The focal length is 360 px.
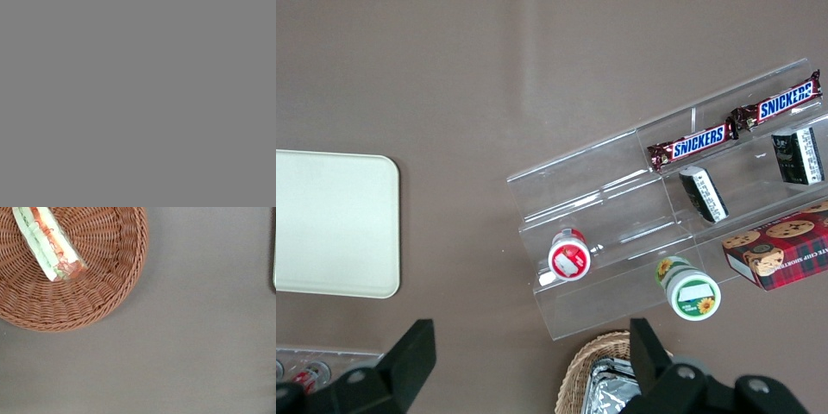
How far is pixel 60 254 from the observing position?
1.531 ft

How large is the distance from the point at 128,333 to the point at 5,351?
223 mm

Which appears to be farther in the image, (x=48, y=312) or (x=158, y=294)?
(x=158, y=294)

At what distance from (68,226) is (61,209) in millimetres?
28

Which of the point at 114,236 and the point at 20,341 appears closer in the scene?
the point at 114,236

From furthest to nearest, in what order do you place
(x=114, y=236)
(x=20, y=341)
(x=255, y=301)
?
(x=255, y=301), (x=20, y=341), (x=114, y=236)

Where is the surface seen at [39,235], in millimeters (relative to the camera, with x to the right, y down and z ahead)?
(-135, -104, 478)

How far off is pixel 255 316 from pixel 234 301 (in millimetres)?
48

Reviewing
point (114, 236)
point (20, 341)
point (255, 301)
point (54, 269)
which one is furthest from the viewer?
point (255, 301)

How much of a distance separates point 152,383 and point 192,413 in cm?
10.3

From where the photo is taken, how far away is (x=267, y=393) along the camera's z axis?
2.374 feet

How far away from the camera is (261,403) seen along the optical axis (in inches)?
28.68

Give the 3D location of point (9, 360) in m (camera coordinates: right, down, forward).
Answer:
(-0.230, 0.091, 0.628)

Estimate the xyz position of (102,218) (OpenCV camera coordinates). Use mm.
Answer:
(-56, -146, 562)

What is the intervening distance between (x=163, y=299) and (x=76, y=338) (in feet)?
0.546

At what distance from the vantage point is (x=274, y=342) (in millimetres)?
692

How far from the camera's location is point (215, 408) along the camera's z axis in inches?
28.29

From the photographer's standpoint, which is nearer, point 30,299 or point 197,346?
point 30,299

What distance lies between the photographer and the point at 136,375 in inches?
26.54

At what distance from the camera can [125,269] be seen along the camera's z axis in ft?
1.859

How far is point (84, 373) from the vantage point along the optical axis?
25.89 inches

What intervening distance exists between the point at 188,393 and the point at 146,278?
23.4 centimetres

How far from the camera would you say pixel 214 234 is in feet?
2.012
